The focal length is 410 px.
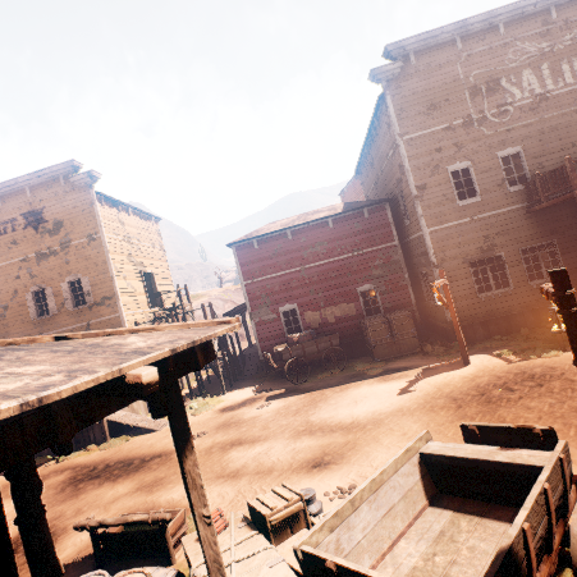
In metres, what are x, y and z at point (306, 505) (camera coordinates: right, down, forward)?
(0.26, 3.39, 6.50)

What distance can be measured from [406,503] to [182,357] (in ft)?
10.9

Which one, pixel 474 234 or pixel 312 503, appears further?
pixel 474 234

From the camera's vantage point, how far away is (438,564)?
4.19 metres

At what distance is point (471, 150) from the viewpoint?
56.8 feet

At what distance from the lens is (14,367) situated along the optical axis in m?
2.40

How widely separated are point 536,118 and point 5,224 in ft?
81.1

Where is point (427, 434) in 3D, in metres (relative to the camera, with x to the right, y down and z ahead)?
(1.87, 1.98, 5.75)

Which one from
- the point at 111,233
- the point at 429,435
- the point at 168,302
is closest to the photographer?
the point at 429,435

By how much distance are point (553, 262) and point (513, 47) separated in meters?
8.88

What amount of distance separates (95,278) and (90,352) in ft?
60.7

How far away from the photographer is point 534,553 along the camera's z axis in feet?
11.6

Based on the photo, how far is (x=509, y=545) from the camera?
3286mm

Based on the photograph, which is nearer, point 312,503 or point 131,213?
point 312,503

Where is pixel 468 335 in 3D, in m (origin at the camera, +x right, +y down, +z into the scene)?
(7.36, 1.94, 17.47)

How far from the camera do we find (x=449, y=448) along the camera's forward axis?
534 cm

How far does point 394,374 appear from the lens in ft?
51.7

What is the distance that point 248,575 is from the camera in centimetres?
485

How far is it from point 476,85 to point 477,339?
34.3ft

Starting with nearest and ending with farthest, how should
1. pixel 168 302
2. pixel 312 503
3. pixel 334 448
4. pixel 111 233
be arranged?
pixel 312 503 → pixel 334 448 → pixel 111 233 → pixel 168 302

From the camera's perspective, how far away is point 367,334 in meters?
18.4

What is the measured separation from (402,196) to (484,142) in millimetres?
4007

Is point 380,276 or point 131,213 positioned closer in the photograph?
point 380,276
